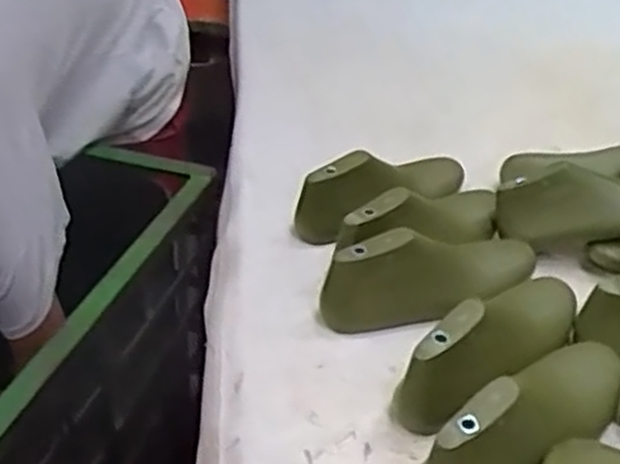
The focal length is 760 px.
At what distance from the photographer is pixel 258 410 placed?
2.303ft

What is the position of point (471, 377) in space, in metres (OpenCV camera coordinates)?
(0.145, 0.130, 0.682)

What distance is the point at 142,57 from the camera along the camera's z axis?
1087mm

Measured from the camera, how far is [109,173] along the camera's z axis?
3.511 feet

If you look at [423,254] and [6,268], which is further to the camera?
[6,268]

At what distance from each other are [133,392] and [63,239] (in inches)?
8.18

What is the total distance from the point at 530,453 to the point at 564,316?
0.664ft

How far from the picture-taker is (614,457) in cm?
60.2

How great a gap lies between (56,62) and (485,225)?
60.0 cm

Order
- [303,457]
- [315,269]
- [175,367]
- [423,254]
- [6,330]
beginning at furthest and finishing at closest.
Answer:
[175,367] → [6,330] → [315,269] → [423,254] → [303,457]

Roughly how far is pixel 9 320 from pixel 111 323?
0.546 feet

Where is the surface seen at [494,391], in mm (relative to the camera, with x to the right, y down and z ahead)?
(148, 128, 611)

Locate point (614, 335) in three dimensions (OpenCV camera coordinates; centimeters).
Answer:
(30.7, 10.5, 75.5)

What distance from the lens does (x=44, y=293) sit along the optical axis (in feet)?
3.075

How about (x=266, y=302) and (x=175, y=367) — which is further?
(x=175, y=367)

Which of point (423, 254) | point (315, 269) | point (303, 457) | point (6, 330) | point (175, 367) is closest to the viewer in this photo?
point (303, 457)

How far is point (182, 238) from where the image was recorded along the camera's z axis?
1.108m

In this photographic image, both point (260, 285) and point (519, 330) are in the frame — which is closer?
point (519, 330)

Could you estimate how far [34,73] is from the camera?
102.1 centimetres

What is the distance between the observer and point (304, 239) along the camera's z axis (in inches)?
35.35

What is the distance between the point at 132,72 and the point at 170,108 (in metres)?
0.084

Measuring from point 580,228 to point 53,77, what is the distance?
702 mm

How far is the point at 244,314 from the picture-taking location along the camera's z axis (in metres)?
0.794
